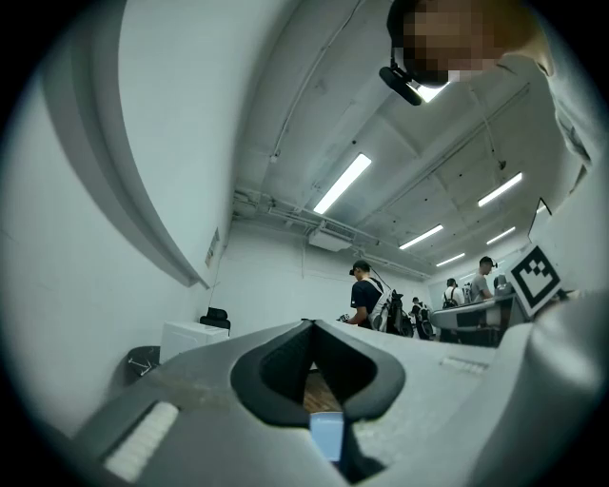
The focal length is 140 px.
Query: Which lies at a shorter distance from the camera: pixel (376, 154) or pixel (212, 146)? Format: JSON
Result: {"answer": "pixel (212, 146)"}
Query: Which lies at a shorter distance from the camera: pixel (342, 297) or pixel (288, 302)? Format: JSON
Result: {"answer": "pixel (288, 302)"}
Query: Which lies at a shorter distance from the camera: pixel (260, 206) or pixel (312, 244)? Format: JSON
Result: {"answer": "pixel (260, 206)"}
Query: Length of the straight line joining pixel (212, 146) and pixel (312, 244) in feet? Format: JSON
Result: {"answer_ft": 9.7}
